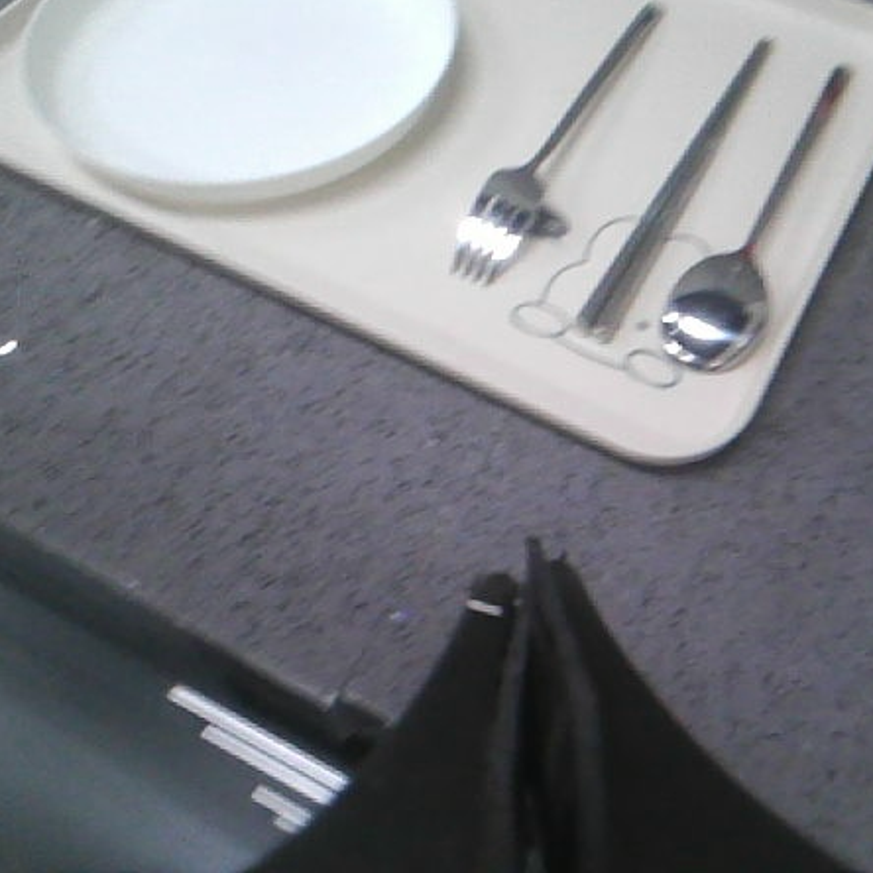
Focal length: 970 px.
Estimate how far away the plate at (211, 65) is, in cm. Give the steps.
Real span ≈ 18.2 cm
Edges: (24, 65), (447, 65)
Span in pixels = 447 - 24 = 423 px
Distance = focal length × real span / span in pixels = 970 × 18.2 / 423 = 41.7 cm
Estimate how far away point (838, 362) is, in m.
0.358
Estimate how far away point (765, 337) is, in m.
0.360
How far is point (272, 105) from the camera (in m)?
0.423
